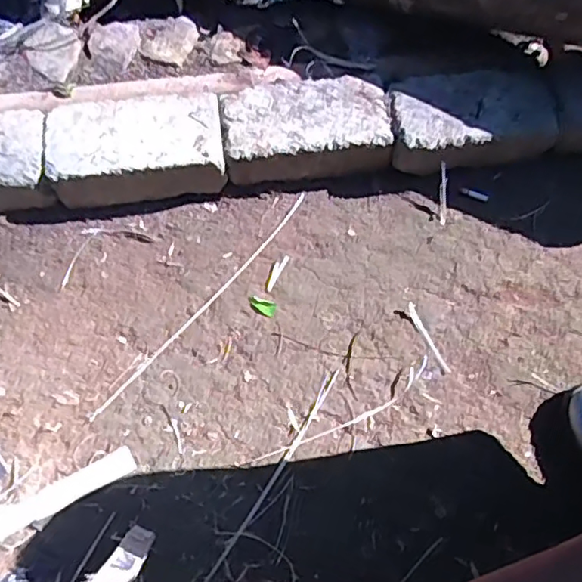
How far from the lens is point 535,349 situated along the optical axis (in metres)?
0.70

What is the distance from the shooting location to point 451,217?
77.8 centimetres

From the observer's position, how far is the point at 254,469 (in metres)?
0.65

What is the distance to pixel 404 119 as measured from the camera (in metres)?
0.76

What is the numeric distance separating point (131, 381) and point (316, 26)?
0.52 m

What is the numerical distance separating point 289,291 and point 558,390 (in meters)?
0.34

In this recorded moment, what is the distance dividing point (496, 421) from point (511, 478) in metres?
0.07

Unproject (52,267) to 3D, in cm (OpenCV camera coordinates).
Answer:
(-29.7, -2.7, 77.5)

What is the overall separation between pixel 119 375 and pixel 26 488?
0.16 metres

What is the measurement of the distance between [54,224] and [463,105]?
0.54 m

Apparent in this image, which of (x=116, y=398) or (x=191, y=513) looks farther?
(x=116, y=398)

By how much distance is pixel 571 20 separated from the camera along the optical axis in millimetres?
688

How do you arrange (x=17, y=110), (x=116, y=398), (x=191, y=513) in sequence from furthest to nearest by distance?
(x=17, y=110), (x=116, y=398), (x=191, y=513)

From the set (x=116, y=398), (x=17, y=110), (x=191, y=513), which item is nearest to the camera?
(x=191, y=513)

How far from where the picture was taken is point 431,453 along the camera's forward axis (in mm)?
649

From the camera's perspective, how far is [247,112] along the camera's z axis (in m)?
0.77

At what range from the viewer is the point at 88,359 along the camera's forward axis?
0.72 metres

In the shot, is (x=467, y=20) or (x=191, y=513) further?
(x=467, y=20)

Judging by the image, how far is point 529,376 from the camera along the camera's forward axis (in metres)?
0.68

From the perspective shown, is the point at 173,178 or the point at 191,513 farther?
the point at 173,178

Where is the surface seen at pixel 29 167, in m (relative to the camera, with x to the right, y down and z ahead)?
(-0.308, -0.143, 0.745)

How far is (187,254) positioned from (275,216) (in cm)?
12.4

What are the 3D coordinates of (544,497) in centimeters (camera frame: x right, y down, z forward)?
(27.9, 22.7, 61.7)
